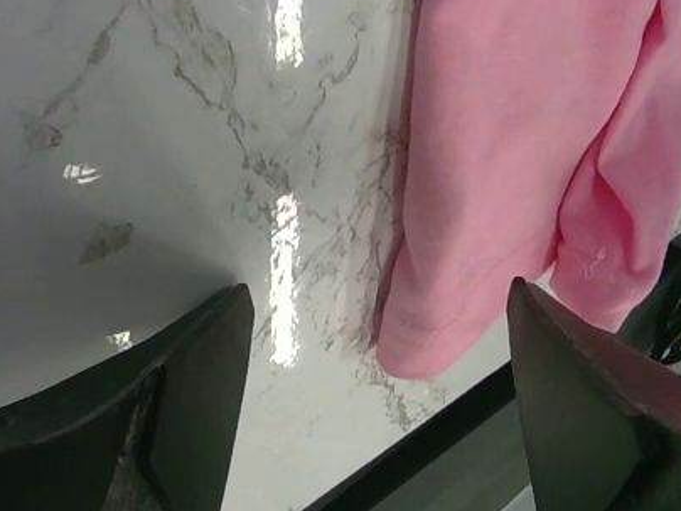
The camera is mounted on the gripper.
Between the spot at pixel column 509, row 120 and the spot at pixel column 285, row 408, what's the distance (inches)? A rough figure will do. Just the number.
4

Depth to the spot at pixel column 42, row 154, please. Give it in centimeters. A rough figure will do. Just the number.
11

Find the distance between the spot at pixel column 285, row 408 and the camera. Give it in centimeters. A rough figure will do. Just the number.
19

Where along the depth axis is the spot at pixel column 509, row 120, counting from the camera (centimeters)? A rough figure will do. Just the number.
17

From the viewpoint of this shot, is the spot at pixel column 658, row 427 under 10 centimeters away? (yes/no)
Yes.

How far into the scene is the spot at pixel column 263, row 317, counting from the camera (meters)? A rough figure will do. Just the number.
0.16

